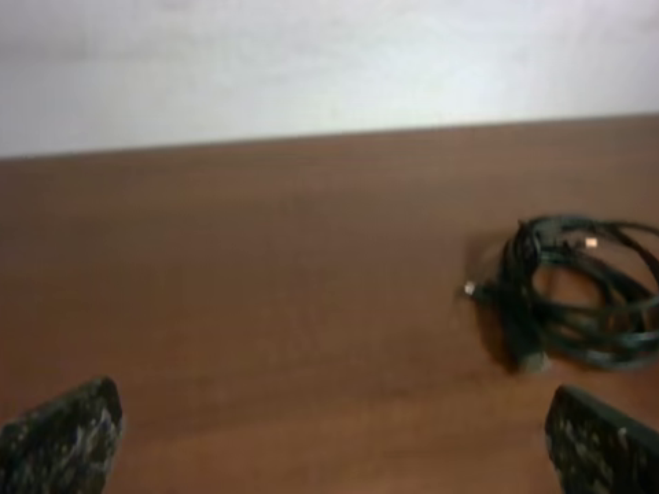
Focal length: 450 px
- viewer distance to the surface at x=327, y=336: 0.351 m
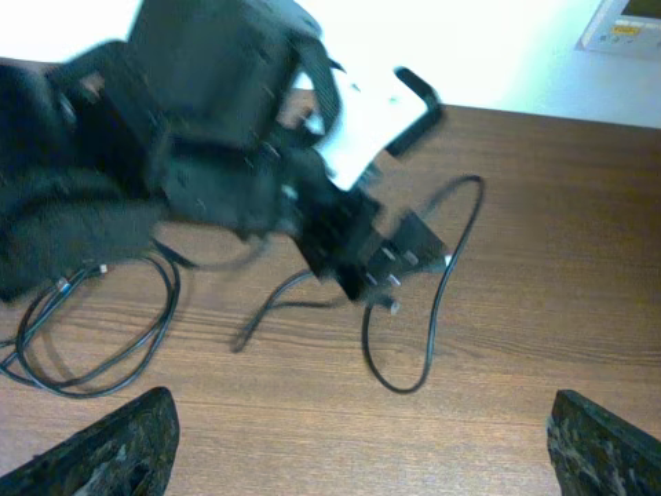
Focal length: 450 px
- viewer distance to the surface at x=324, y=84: 0.207 m
